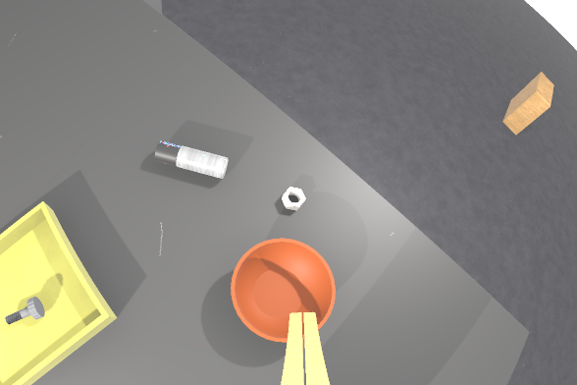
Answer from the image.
In this image, the depth of the bolt is roughly 20.6 cm.
In this image, the depth of the tray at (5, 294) is roughly 21.5 cm.
In this image, the depth of point (248, 314) is roughly 26.4 cm.
In this image, the depth of the nut is roughly 33.4 cm.
In this image, the depth of the bowl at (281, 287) is roughly 29.2 cm.
In this image, the depth of point (171, 223) is roughly 29.5 cm.
Ignoring sideways offset, the battery is ahead of the fingertips along the approach axis by 17.1 cm.
In its own frame, the gripper should go toward the bolt by 22.7 cm to the left and 5.5 cm down.
